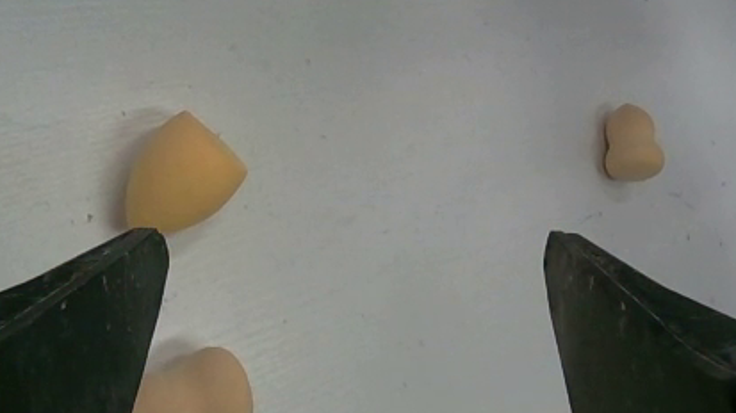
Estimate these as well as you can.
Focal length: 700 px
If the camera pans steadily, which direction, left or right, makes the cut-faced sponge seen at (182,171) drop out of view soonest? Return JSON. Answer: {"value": "right"}
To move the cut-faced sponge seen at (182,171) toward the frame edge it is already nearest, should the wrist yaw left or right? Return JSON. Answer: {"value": "right"}
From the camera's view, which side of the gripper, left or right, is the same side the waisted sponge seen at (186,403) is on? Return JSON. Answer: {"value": "left"}
